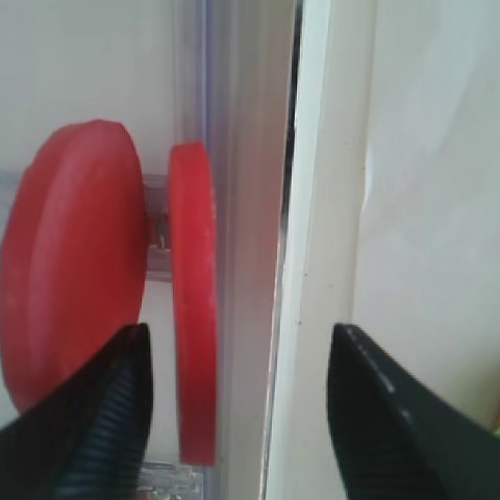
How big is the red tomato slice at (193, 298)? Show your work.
Physical size ≈ 7.2 cm
Edge pixels: (191, 144), (196, 463)
Size in pixels = √((196 − 191)² + (463 − 144)²) = 319 px
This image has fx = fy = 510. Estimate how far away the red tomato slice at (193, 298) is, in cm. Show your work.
Distance from the camera = focal length × physical size ÷ size in pixels = 510 × 7.2 ÷ 319 = 11.5 cm
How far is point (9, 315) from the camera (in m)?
0.096
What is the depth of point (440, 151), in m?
0.163
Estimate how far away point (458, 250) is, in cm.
17.4
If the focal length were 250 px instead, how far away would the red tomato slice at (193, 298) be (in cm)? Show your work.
Distance from the camera = focal length × physical size ÷ size in pixels = 250 × 7.2 ÷ 319 = 5.6 cm
